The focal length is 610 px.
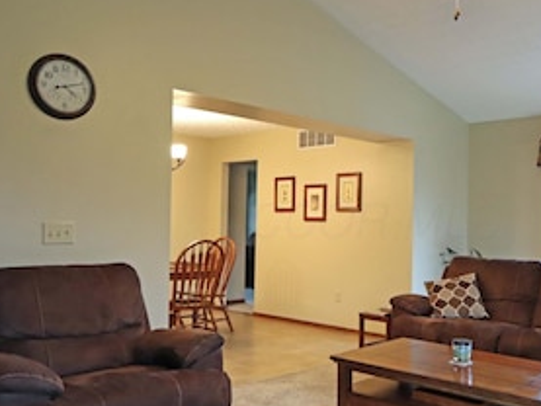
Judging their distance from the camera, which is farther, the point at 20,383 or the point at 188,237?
the point at 188,237

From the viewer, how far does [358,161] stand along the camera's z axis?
251 inches

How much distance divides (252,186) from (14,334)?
20.2ft

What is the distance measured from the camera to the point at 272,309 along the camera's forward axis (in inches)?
293

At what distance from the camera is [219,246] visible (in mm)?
6221

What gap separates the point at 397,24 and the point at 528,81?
133cm

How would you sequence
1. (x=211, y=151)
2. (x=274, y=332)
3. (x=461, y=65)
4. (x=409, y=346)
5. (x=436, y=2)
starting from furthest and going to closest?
(x=211, y=151), (x=274, y=332), (x=461, y=65), (x=436, y=2), (x=409, y=346)

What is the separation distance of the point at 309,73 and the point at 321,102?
25 centimetres

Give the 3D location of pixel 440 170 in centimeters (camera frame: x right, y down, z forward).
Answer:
(175, -33, 604)

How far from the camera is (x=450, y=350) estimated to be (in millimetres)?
3396

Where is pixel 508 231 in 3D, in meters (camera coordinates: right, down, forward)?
(2.44, 0.29, 5.91)

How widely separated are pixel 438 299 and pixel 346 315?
191 centimetres

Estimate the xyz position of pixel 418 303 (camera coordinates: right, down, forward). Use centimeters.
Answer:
(118, 79, 465)

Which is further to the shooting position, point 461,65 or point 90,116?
point 461,65

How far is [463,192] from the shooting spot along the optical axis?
633cm

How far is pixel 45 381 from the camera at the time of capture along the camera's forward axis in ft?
8.56

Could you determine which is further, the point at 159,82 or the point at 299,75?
the point at 299,75

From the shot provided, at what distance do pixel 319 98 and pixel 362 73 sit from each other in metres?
0.61

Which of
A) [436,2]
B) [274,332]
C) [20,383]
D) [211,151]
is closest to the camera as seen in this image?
[20,383]

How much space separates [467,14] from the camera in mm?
4473

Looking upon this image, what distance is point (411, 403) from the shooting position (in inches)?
116

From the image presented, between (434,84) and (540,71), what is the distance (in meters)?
1.06

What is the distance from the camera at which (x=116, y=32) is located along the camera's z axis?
3.86 m
